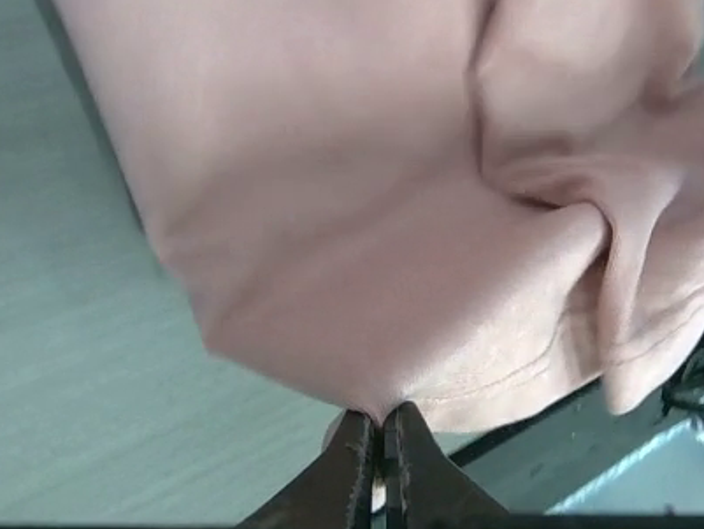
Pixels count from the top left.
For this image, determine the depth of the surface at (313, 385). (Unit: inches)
6.2 inches
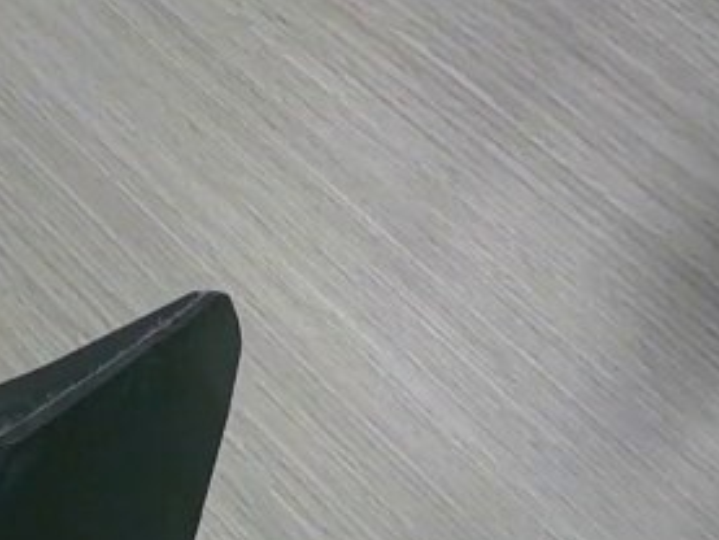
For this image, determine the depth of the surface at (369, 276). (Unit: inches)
12.8 inches
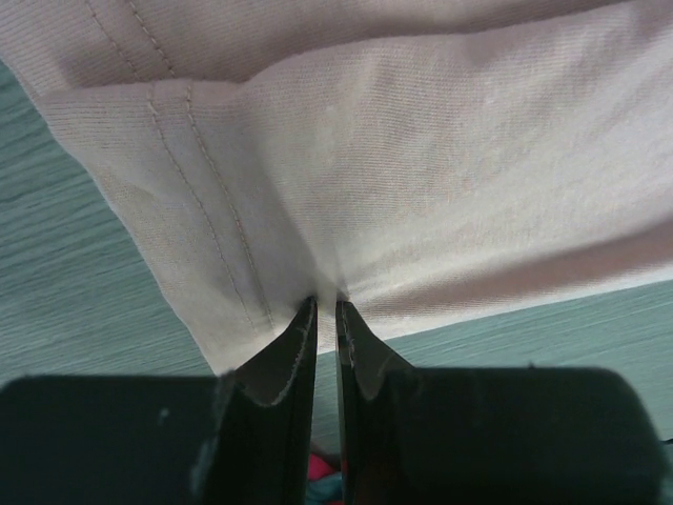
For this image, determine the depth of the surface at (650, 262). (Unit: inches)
5.7 inches
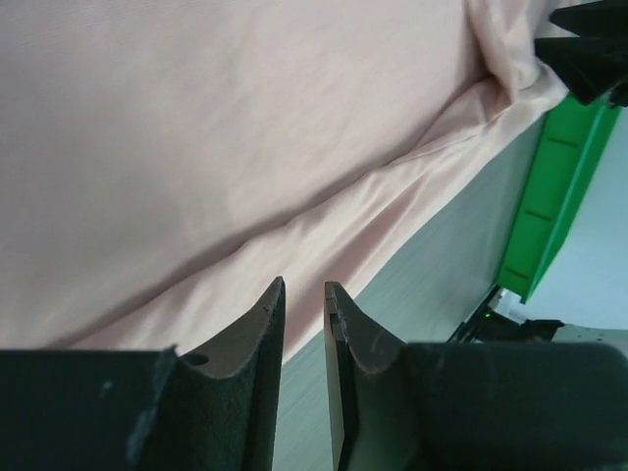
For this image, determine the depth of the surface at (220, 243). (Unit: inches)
7.0 inches
